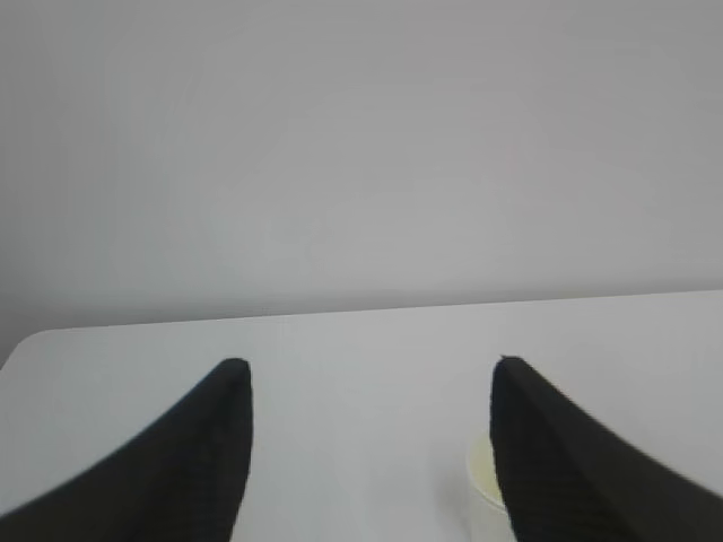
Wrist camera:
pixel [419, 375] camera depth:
56.8 centimeters.
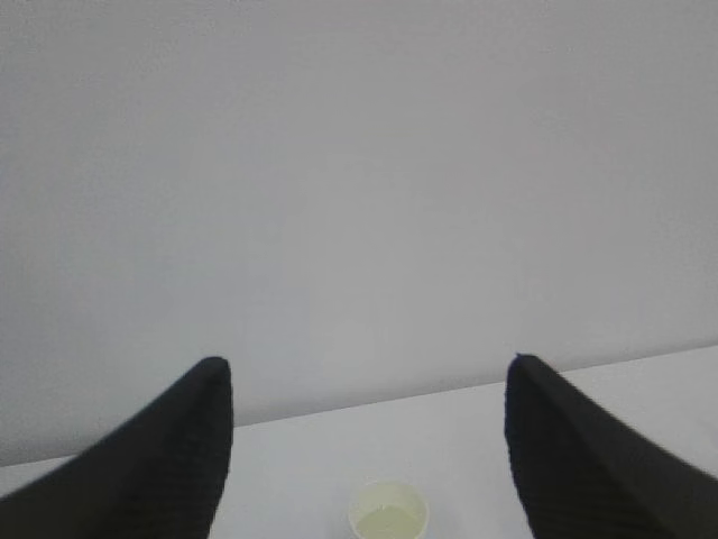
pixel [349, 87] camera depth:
56.0 centimeters.
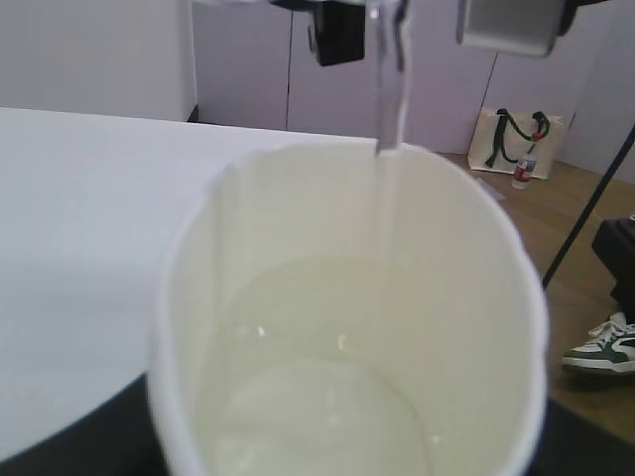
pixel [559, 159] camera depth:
229.0 centimeters.
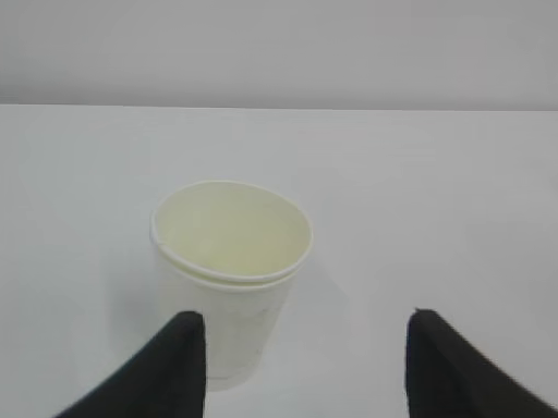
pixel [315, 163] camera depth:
46.3 centimeters.
